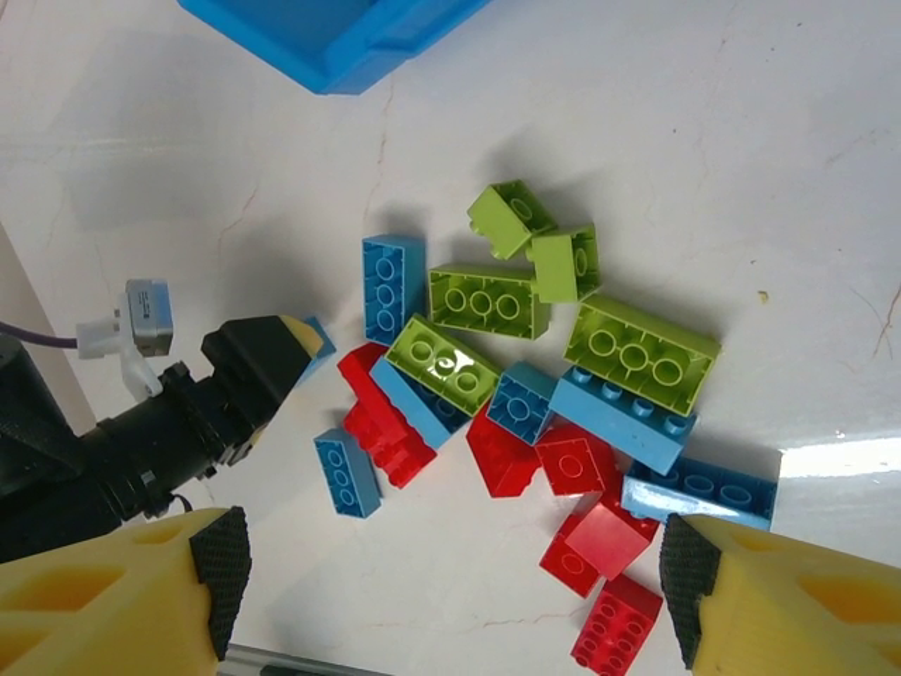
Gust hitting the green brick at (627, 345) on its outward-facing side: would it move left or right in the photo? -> left
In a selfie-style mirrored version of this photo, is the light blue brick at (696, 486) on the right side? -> no
